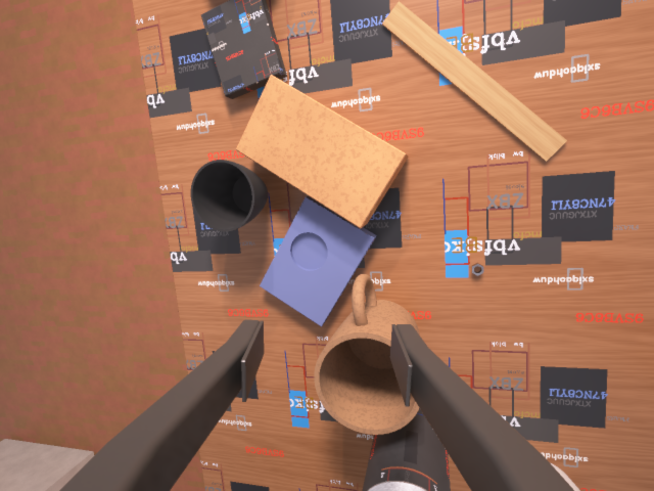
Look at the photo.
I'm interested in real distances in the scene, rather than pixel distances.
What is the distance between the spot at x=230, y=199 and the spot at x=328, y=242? 11.3 centimetres
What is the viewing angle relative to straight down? 18 deg
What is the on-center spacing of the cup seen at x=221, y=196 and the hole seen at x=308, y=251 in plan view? 8.6 centimetres
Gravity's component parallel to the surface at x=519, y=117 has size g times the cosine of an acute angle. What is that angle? 90 deg
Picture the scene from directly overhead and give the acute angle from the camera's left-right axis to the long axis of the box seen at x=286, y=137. 30 deg
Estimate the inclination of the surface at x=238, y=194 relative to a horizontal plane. 1 deg
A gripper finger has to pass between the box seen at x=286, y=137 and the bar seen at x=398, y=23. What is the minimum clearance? 6.7 centimetres
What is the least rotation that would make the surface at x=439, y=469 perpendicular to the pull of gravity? 90 deg
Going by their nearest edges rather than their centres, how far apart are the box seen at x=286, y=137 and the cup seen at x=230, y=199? 0.9 centimetres
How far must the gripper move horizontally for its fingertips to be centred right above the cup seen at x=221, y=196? 14.5 centimetres
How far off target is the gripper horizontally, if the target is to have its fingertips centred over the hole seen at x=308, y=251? 6.6 centimetres
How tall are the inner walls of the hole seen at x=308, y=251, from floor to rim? 0.5 centimetres
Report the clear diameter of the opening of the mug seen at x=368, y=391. 7.4 centimetres
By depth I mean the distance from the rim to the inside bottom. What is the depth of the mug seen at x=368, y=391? 8.7 centimetres
